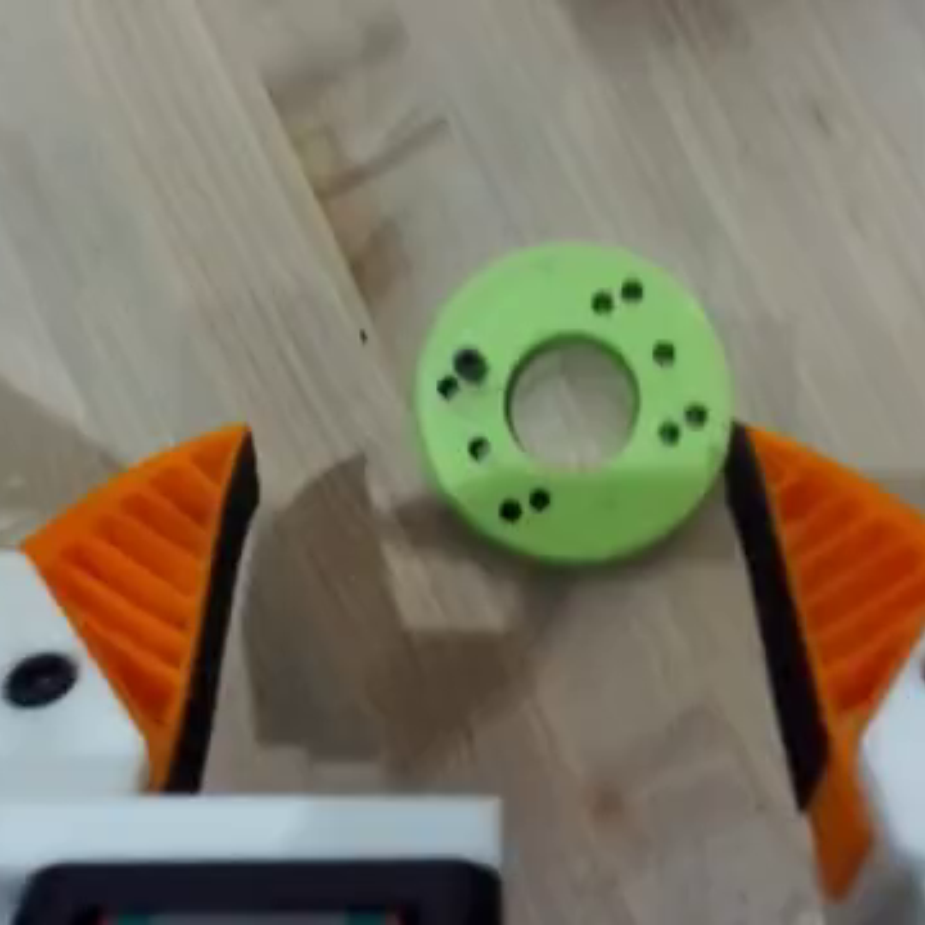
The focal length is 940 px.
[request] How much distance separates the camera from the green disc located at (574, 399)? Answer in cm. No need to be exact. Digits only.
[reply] 27
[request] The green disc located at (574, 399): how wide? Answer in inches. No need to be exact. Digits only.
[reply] 3
